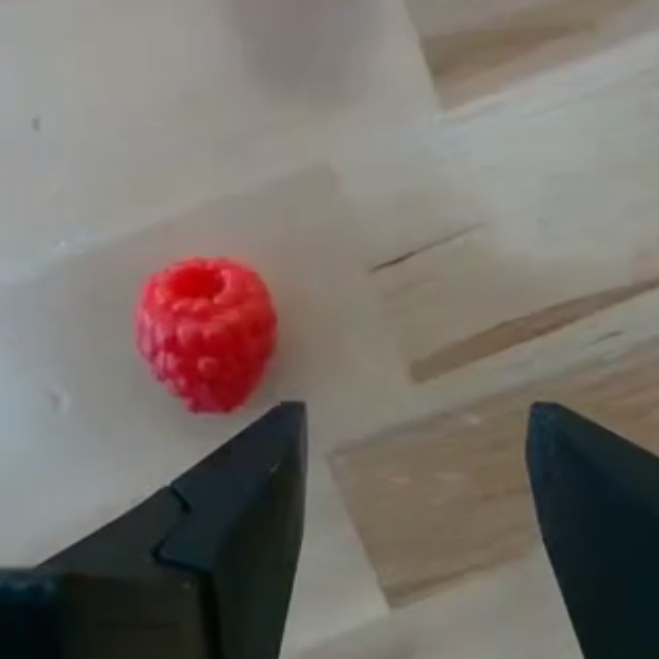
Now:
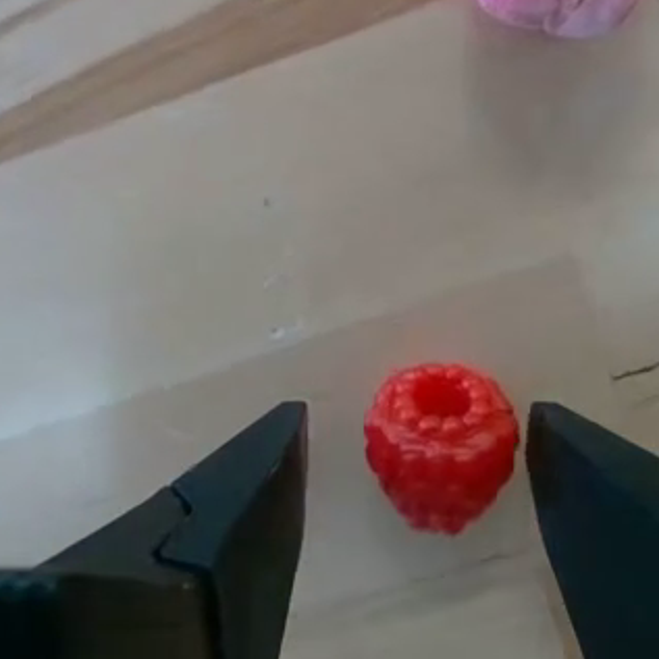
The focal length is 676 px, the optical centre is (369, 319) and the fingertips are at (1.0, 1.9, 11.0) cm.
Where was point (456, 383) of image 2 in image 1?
[214, 273]
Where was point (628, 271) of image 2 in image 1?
[376, 173]
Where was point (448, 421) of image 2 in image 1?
[199, 301]
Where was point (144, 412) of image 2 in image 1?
out of view
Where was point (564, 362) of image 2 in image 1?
[328, 258]
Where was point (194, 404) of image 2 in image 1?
out of view
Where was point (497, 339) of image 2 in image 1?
[267, 241]
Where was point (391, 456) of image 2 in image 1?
[152, 339]
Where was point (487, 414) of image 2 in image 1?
[239, 295]
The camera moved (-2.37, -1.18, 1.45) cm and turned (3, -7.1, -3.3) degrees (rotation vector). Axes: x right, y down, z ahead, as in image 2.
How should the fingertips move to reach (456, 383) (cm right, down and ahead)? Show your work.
Match in image 1: (214, 273)
Lens distortion: small
With the camera's turn undone = (214, 273) rotated by (-3, 7.1, 3.3) degrees = (302, 303)
Shift in x = 302 - 456 = -154 px
Pixels from centre = 302 - 369 = -67 px
Depth = (focal length * move right - pixels from centre * move ahead) / shift = (676 * (-2.37) - (-67) * 1.45) / (-154) = (-1602.12 - (-97.15)) / (-154) = -1504.97 / (-154) = 9.8 cm
Right of the camera = (x - centre x) * depth / focal length = (456 - 369) * 9.8 / 676 = 1.3 cm
Down from the camera = (y - centre y) * depth / focal length = (383 - 319) * 9.8 / 676 = 0.9 cm
From the fingertips = (right, down, depth) - fingertips = (1.3, 0.9, 9.8) - (1.0, 1.9, 11.0) = (0.3, -1.0, -1.2) cm
If I closed now, would that point be between the fingertips? maybe
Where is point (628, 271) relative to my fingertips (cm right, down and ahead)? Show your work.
Match in image 1: (376, 173)
Lens distortion: small
With the camera's turn undone = (376, 173) rotated by (-3, 7.1, 3.3) degrees = (467, 212)
Shift in x = 467 - 628 = -161 px
Pixels from centre = 467 - 369 = 98 px
Depth = (focal length * move right - pixels from centre * move ahead) / shift = (676 * (-2.37) - 98 * 1.45) / (-161) = (-1602.12 - 142.1) / (-161) = -1744.22 / (-161) = 10.8 cm
Right of the camera = (x - centre x) * depth / focal length = (628 - 369) * 10.8 / 676 = 4.1 cm
Down from the camera = (y - centre y) * depth / focal length = (271 - 319) * 10.8 / 676 = -0.8 cm
From the fingertips = (right, down, depth) - fingertips = (4.1, -0.8, 10.8) - (1.0, 1.9, 11.0) = (3.1, -2.7, -0.2) cm
If I closed now, would that point be between the fingertips? no
